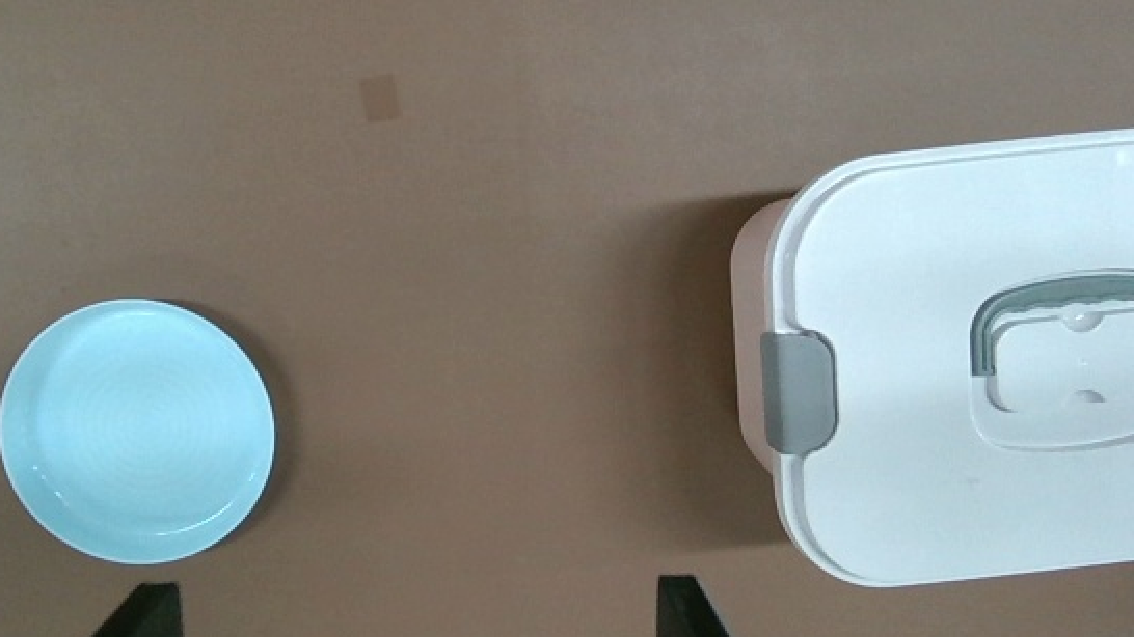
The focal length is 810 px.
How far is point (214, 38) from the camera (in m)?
0.537
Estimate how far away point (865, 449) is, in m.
0.423
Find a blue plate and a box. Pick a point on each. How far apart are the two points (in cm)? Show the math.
Blue plate: at (140, 430), depth ≈ 56.1 cm
Box: at (948, 368), depth ≈ 42.0 cm
Gap in the image plane ≈ 48.7 cm
Depth gap = 56.1 − 42.0 = 14.1 cm
Total distance = √(gap in the image plane² + depth gap²) = √(48.7² + 14.1²) = 50.7 cm
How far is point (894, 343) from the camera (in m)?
0.417
